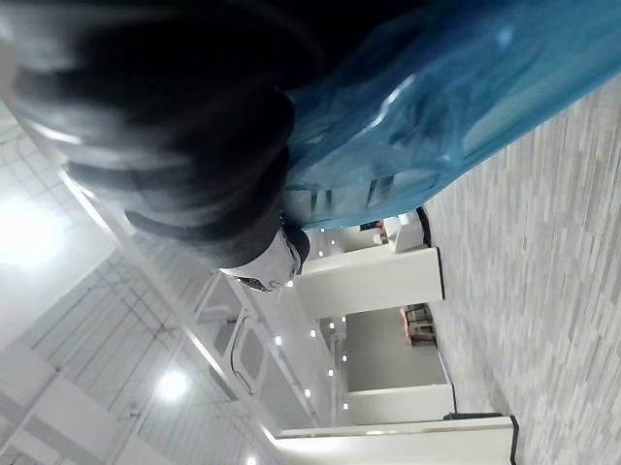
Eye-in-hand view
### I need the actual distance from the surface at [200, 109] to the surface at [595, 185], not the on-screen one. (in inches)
About 63.1 in apart.

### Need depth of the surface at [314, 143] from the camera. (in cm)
Close to 7.5 cm.

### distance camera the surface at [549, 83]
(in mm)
Close to 78 mm.

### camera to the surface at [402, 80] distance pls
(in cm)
I'd say 6.5 cm.

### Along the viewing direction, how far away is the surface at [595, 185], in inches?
About 44.3 in.

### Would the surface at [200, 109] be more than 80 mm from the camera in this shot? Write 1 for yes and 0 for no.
0

